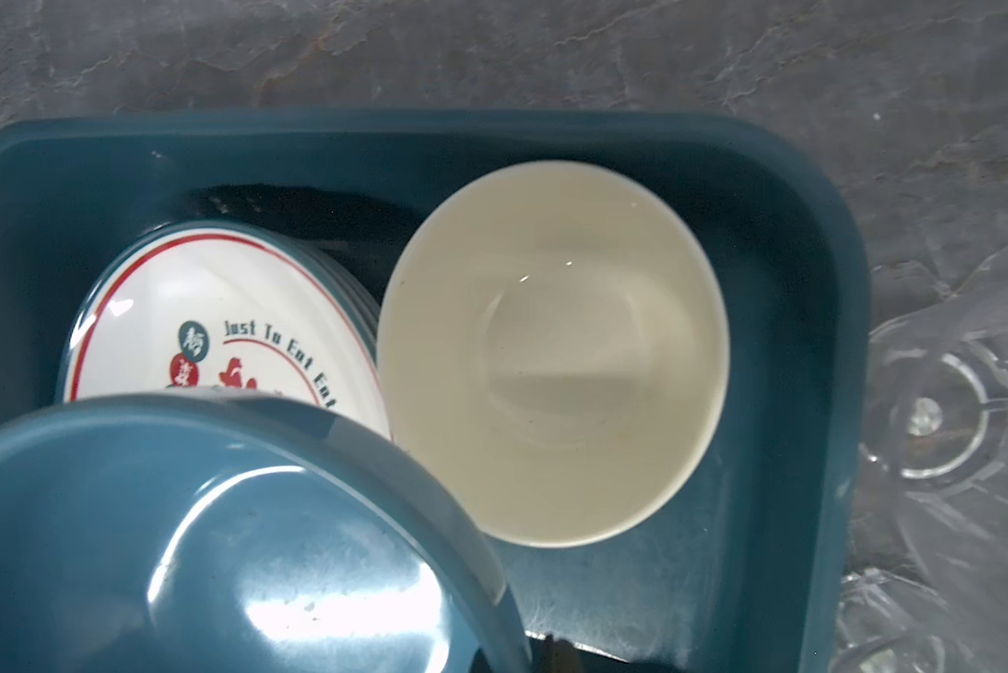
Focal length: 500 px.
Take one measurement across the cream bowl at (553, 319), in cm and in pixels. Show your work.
Real size ≈ 11.1 cm
Edge pixels: (428, 218), (685, 480)
Size in pixels = √((685 - 428)² + (480 - 218)²) = 367 px
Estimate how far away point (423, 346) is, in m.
0.18
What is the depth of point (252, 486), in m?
0.12
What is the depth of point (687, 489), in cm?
20.7
